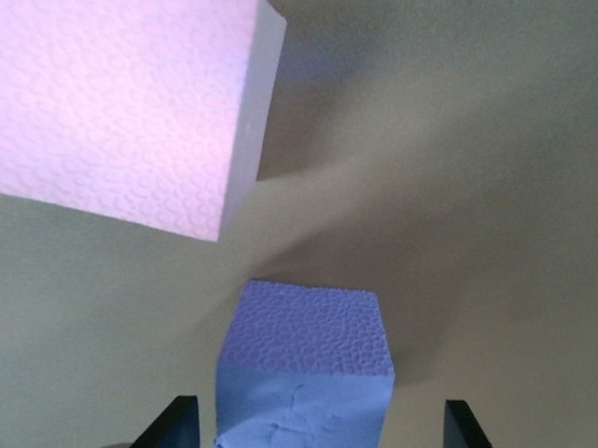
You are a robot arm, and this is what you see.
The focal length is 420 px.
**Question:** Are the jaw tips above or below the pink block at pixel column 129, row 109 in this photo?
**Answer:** below

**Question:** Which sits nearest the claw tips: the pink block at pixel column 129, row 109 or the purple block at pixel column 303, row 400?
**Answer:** the purple block

